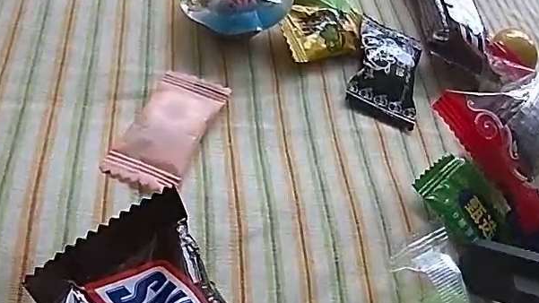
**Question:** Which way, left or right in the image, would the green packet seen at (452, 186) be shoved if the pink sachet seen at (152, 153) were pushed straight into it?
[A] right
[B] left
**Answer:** A

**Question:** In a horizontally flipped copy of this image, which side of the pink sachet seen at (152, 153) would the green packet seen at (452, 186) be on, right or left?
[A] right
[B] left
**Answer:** B

